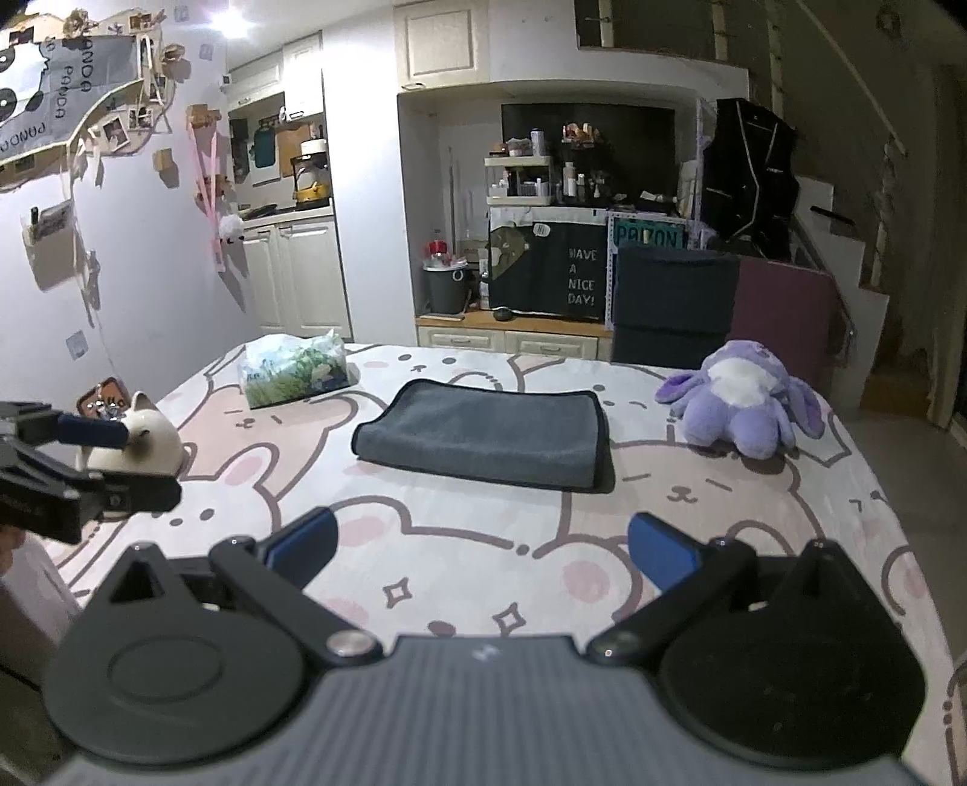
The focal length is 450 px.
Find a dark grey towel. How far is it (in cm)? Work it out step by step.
Pixel: (545, 440)
Opposite edges: (360, 425), (608, 442)
Size in pixels = sqrt((608 - 360)^2 + (442 - 425)^2) = 249 px
Real size: about 31.1 cm
Distance = focal length * real size / size in pixels = 450 * 31.1 / 249 = 56.2 cm
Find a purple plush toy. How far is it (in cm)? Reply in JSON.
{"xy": [743, 396], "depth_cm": 51.3}
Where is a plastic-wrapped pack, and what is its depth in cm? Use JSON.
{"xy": [280, 369], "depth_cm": 66.0}
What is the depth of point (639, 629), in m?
0.06
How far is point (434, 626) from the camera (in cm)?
34.7
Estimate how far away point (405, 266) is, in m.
2.33
